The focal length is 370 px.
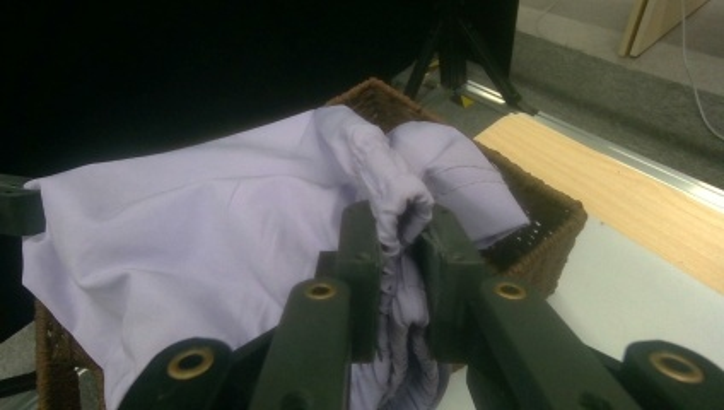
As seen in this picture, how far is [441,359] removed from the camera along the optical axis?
8.1 cm

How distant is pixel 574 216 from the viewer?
251 mm

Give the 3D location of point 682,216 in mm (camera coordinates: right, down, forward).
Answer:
(329, 12, 378)

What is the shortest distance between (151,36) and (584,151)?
0.919 metres

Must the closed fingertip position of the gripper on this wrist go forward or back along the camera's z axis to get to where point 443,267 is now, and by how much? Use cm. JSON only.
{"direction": "back", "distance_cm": 3.5}

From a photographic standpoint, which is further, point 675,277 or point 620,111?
point 620,111

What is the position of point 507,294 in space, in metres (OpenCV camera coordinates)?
(0.029, 0.018, 0.072)

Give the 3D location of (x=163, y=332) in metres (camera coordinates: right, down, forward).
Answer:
(-0.068, 0.044, 0.127)

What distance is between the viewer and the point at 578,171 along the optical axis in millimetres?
439

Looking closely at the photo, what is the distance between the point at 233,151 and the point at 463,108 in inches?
57.91

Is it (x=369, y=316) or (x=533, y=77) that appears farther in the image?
(x=533, y=77)

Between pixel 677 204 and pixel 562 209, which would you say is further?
pixel 677 204

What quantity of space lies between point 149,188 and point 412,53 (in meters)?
1.394

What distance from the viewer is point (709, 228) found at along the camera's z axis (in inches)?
14.36

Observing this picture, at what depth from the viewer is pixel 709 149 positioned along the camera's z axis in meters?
1.150

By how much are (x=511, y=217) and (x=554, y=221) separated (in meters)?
0.185

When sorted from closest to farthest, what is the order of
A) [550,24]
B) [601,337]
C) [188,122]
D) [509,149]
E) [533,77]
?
[601,337] → [509,149] → [188,122] → [533,77] → [550,24]

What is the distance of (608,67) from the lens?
1462mm

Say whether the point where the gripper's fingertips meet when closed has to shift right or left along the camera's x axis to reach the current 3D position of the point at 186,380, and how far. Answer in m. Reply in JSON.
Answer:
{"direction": "left", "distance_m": 0.035}

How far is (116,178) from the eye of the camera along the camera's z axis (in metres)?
0.191

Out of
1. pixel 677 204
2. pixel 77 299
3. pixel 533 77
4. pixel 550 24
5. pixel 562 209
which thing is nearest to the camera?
pixel 77 299

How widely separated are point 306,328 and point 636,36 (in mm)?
1830

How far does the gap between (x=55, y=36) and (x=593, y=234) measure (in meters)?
1.006

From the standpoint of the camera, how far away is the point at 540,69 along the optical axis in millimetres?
1554

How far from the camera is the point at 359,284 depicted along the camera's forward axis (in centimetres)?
7.5

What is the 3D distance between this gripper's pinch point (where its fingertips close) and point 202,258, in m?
0.091

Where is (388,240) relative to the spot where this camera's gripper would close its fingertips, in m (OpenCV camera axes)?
(-0.003, 0.001, -0.028)
